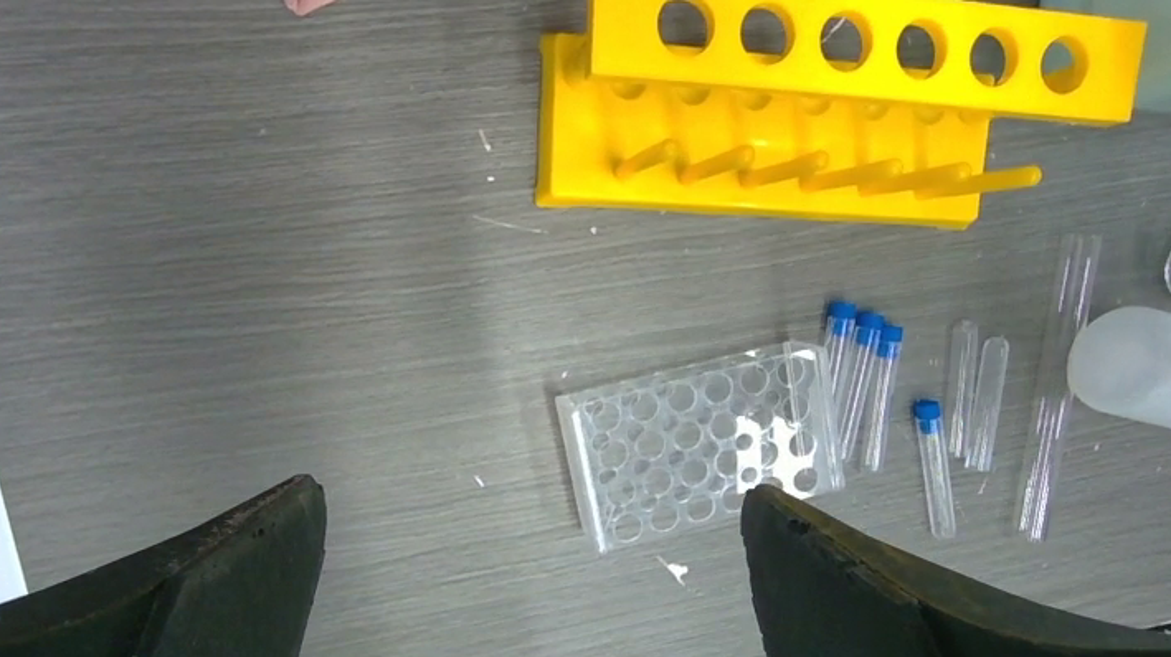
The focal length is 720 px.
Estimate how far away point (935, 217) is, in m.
0.367
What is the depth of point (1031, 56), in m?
0.279
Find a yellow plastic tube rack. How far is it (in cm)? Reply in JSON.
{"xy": [725, 108], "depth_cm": 34.0}
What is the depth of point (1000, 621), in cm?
7.2
